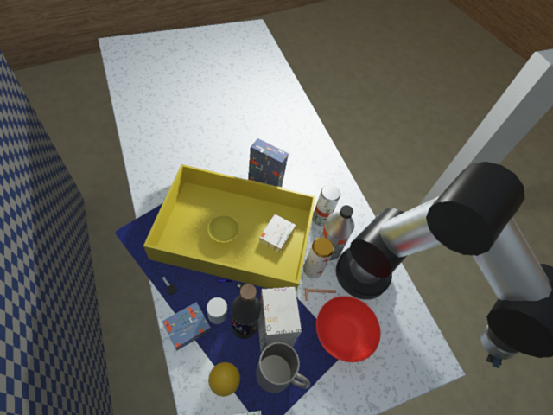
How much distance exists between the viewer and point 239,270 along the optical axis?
918 millimetres

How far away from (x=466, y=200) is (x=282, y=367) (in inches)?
21.34

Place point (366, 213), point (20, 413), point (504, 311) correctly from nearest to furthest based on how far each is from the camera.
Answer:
1. point (504, 311)
2. point (20, 413)
3. point (366, 213)

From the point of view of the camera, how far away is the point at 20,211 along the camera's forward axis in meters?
1.148

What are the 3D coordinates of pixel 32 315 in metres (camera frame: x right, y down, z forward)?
(-0.657, 0.290, 1.043)

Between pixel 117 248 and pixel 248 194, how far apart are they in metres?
1.174

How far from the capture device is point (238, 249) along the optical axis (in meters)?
1.021

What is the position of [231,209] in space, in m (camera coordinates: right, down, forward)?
(-0.127, 0.006, 1.084)

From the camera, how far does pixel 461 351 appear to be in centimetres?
188.3

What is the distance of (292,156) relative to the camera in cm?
121.8

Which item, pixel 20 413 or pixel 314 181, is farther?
pixel 314 181

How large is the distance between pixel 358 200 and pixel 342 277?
27.7 cm

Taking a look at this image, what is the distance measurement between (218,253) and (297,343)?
0.300 meters

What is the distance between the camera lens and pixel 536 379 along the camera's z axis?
1.848 metres

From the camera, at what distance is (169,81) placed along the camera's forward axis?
134.2 cm

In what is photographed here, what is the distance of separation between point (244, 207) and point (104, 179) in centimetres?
143.1

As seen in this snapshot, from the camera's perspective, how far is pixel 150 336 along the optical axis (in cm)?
177.1

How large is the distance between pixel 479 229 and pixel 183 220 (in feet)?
2.387

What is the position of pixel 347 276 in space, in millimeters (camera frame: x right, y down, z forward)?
(180, 173, 977)

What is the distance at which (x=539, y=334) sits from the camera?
617 mm

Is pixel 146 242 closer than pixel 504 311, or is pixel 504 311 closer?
pixel 504 311

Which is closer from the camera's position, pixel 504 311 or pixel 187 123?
pixel 504 311

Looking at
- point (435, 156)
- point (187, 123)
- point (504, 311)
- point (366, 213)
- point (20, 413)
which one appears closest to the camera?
point (504, 311)
